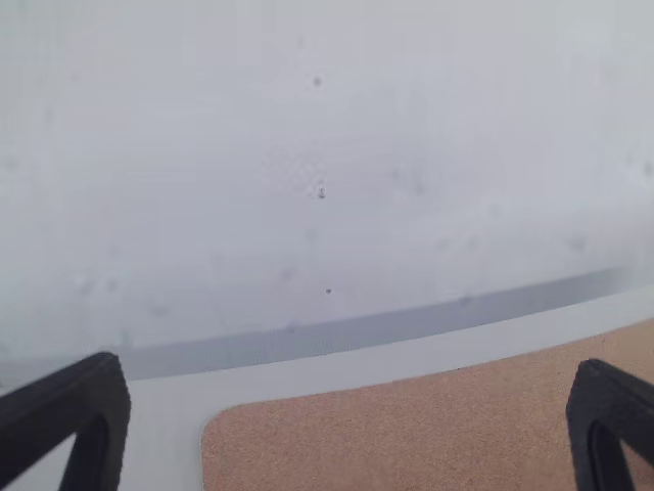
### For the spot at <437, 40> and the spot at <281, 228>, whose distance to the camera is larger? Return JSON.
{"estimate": "spot at <281, 228>"}

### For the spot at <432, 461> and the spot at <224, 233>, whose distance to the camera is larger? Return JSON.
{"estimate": "spot at <224, 233>"}

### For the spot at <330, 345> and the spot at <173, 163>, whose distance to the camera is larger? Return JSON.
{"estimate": "spot at <330, 345>"}

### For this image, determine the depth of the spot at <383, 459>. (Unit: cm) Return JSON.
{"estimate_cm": 39.2}

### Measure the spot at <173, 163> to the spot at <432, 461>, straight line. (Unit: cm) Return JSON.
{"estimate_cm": 45.3}

